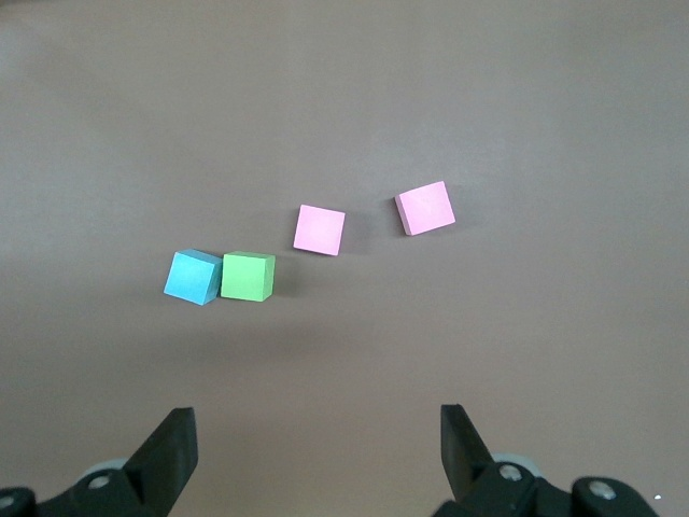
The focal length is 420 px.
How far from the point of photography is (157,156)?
62.3cm

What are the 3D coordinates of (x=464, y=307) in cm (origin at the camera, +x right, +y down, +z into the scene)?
(17.9, 7.2, 63.5)

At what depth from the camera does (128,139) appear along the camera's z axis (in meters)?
0.62

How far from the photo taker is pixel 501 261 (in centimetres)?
62.8

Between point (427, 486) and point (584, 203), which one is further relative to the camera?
point (427, 486)

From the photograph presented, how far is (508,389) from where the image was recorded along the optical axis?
2.116 feet

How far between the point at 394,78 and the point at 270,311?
0.39m

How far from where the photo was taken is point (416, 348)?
0.64m

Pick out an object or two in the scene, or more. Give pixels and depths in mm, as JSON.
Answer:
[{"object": "brown table", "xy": [518, 97], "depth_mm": 605}, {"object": "blue foam cube", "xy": [193, 276], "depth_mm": 577}, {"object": "green foam cube", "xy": [247, 276], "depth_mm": 572}]

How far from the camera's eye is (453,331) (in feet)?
2.10

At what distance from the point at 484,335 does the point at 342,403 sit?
0.801 feet

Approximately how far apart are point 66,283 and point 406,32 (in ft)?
2.10

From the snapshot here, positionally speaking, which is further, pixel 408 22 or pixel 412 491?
pixel 412 491

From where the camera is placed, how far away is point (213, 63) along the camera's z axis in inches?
24.00

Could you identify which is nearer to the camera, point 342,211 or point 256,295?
point 256,295

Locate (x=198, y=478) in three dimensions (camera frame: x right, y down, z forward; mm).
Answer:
(-240, 353, 668)

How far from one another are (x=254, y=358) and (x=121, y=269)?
247 mm

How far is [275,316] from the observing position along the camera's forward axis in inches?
25.27
